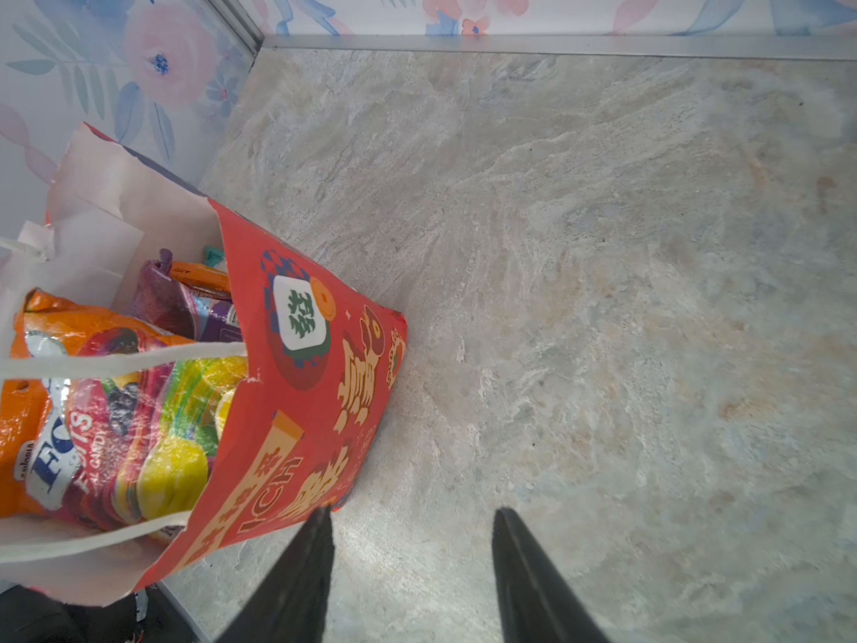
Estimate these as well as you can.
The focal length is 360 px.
* **forward reach from fingertips to the bag seen at [324, 341]:** 11 centimetres
* **sideways move to the bag seen at [324, 341]:** Left by 5 centimetres
